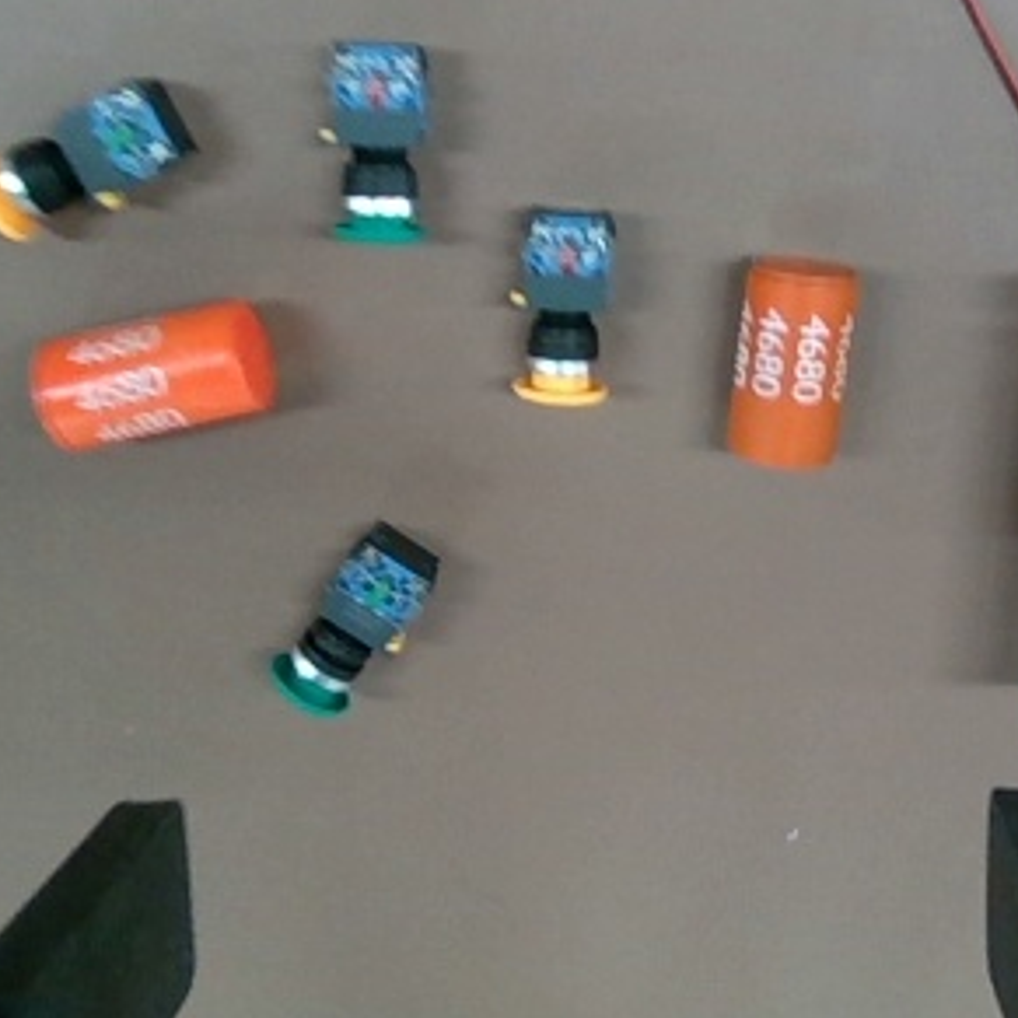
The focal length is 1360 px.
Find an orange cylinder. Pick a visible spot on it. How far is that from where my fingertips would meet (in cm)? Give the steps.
Where the fingertips would meet: at (597, 825), depth ≈ 16.4 cm
Orange cylinder: at (155, 376), depth ≈ 52.3 cm
Forward = object depth − fingertip depth = 52.3 − 16.4 = 35.9 cm
Right of the fingertips ≈ -19.4 cm
Down from the fingertips ≈ -3.8 cm
Total distance = √(forward² + right² + down²) = √(35.9² + (-19.4)² + (-3.8)²) = 41.0 cm
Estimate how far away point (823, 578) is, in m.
0.60
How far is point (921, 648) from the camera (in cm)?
61.0
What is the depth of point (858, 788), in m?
0.62
